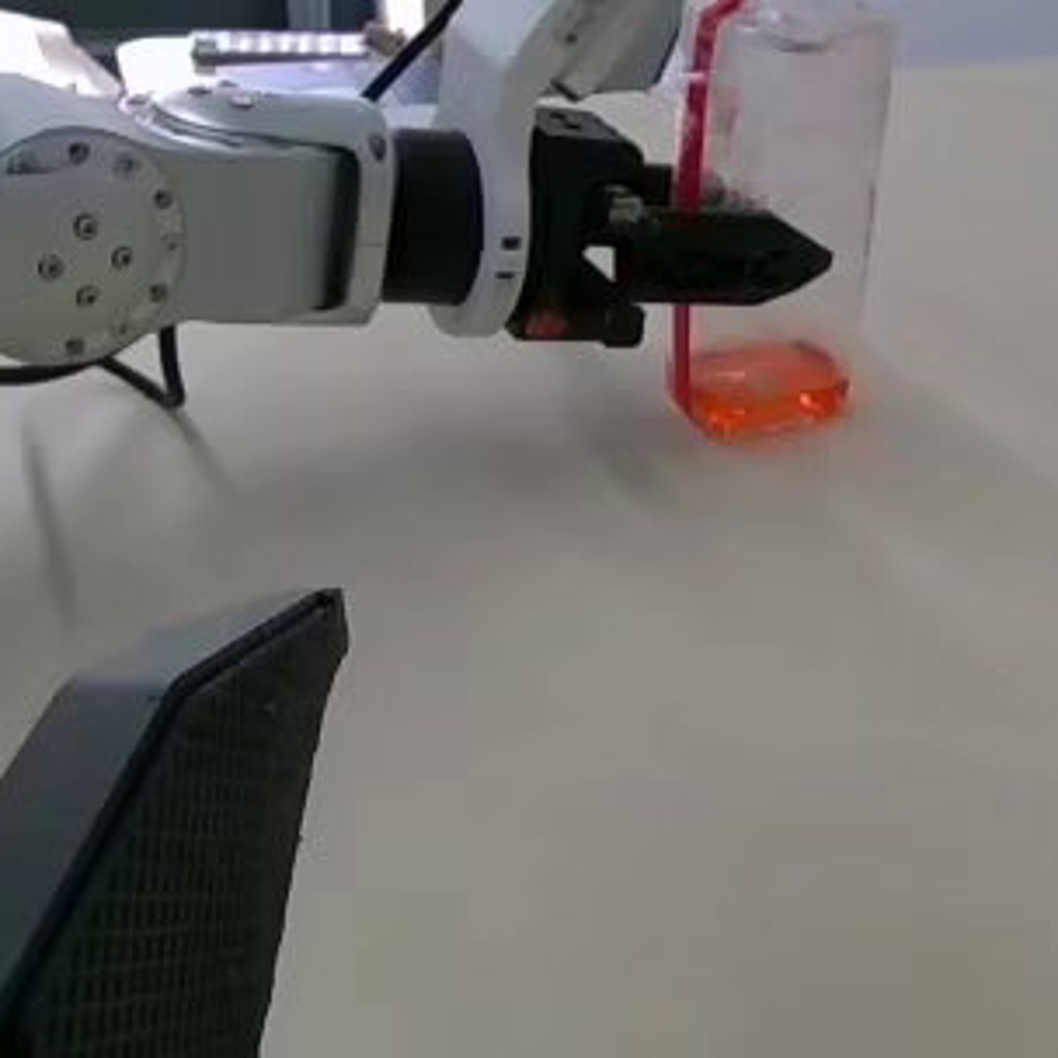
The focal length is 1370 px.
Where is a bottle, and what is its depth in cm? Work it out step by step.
Position in the image: (784, 81)
Edge pixels: (676, 164), (874, 176)
Size in the image = √((874 − 676)² + (176 − 164)²) = 198 px
Physical size ≈ 6.1 cm
Distance from the camera = focal length × physical size / size in the image = 1370 × 6.1 / 198 = 42.2 cm
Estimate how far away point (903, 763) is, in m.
0.324
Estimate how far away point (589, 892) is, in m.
0.286
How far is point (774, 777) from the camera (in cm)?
31.8
